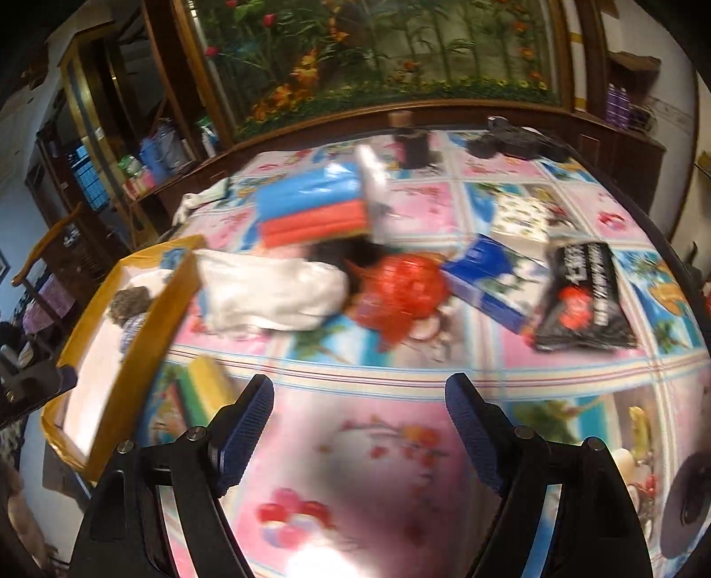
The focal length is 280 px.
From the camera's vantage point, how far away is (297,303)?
18.7cm

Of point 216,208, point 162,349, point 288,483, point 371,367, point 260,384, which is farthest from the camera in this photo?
point 216,208

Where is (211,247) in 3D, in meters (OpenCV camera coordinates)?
(-0.214, -0.065, 0.369)

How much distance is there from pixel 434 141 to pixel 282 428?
545 millimetres

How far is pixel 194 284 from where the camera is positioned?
286 millimetres

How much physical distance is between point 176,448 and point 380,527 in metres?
0.110

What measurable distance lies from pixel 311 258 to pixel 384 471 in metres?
0.169

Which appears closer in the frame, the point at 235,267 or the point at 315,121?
the point at 235,267

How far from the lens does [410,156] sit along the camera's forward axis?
37.7 centimetres

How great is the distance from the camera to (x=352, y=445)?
140 mm

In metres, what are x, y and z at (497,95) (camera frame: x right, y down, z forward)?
(0.649, -0.914, 0.915)

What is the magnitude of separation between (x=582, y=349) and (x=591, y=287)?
0.147 feet

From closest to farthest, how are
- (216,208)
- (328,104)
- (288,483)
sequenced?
1. (288,483)
2. (216,208)
3. (328,104)

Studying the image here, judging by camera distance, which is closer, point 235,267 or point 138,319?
point 235,267

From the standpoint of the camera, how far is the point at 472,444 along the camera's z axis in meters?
0.076

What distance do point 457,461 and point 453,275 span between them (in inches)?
4.81

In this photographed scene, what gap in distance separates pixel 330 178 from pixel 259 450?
0.599 ft

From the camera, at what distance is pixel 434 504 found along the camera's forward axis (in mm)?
105

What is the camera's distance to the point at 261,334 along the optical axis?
0.720 ft

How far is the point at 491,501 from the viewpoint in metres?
0.097

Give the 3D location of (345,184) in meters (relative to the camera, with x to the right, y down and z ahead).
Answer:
(-0.007, -0.067, 0.167)

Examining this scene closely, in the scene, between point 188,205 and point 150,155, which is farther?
point 150,155

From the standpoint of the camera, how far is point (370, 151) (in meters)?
0.167
